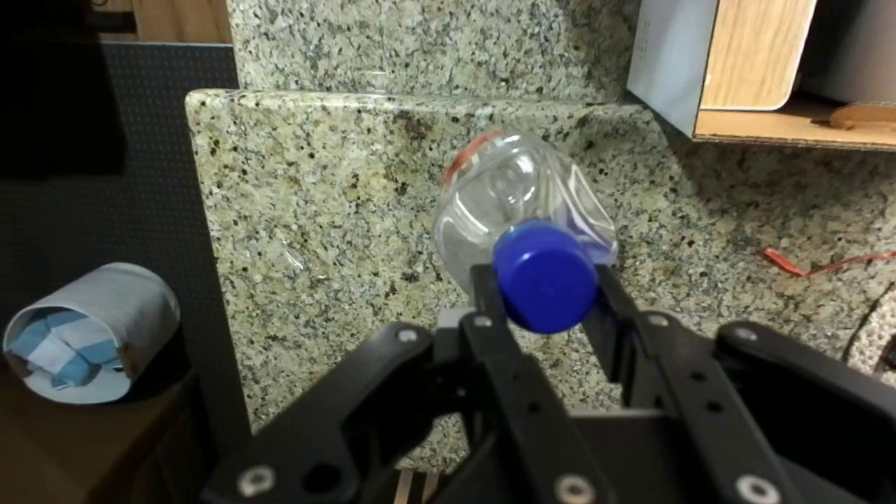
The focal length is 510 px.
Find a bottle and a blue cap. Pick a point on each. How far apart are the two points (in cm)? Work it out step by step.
Bottle: at (523, 221), depth ≈ 17.4 cm
Blue cap: at (542, 264), depth ≈ 15.5 cm
Difference in the image plane ≈ 1.5 cm
Depth difference = 17.4 − 15.5 = 1.9 cm
Straight-line distance = √(difference in the image plane² + depth difference²) = √(1.5² + 1.9²) = 2.4 cm
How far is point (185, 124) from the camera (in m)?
1.532
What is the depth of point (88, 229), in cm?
172.2
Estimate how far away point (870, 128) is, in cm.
35.4
